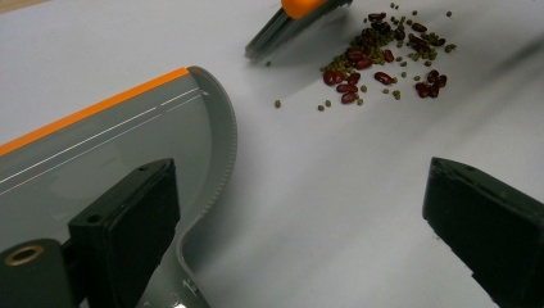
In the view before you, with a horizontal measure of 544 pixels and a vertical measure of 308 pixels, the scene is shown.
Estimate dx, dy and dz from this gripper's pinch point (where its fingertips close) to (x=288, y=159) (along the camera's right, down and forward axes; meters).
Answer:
(0.001, -0.004, 0.080)

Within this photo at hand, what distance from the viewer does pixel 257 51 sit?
24.0cm

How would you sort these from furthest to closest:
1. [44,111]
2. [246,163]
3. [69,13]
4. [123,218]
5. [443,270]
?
1. [69,13]
2. [44,111]
3. [246,163]
4. [443,270]
5. [123,218]

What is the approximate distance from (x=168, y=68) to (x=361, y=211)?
0.646 ft

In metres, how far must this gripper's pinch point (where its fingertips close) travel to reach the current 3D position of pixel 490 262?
0.07

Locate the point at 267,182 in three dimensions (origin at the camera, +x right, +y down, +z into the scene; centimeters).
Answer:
(-0.3, 1.9, 18.4)

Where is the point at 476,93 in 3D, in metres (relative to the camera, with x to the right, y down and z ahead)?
(0.170, -0.051, 0.230)

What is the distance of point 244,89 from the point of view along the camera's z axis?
23.1 cm

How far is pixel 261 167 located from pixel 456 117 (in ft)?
0.52

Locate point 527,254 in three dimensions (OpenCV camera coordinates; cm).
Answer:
(5.6, 2.2, 6.0)

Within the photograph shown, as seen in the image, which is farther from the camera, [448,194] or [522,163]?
[522,163]

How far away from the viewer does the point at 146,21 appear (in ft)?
0.94

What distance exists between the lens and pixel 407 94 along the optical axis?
229 mm

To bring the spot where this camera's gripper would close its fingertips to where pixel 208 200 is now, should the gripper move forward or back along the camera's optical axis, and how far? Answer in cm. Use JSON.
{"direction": "forward", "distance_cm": 3.4}

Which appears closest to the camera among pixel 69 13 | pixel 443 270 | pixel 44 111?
pixel 443 270

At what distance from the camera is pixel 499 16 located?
0.29 meters

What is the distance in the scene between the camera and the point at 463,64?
25.0 cm

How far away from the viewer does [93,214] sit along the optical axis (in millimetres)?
61

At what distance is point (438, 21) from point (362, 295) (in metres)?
0.29

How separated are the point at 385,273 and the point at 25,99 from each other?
11.51 inches

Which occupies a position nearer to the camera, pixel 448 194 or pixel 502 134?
pixel 448 194

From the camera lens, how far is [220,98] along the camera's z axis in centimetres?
20.1

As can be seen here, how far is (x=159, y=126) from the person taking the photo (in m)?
0.21

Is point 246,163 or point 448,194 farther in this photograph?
point 246,163

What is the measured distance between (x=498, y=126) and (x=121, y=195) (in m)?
0.26

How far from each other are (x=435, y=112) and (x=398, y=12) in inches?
5.68

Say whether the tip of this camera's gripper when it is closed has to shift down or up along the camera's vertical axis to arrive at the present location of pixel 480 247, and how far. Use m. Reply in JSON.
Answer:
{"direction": "down", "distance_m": 0.017}
